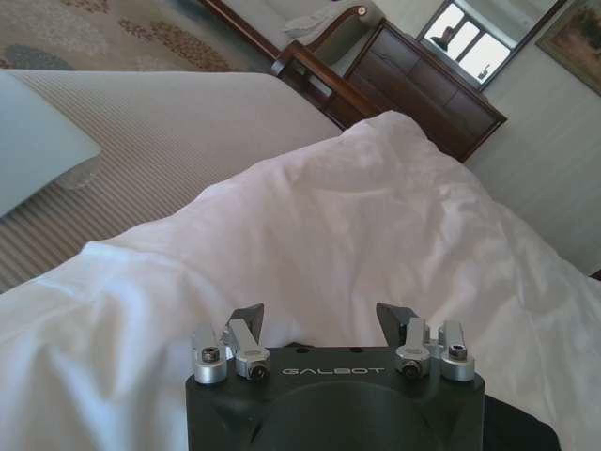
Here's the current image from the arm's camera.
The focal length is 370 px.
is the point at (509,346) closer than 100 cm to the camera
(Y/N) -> Y
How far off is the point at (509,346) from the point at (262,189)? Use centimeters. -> 41.3 cm
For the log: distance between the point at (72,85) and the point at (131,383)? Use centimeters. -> 66.4 cm
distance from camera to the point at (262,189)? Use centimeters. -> 36.5 cm
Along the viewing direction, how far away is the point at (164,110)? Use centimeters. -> 77.0 cm
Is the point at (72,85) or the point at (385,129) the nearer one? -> the point at (72,85)
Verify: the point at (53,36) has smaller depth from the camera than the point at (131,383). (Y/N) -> N
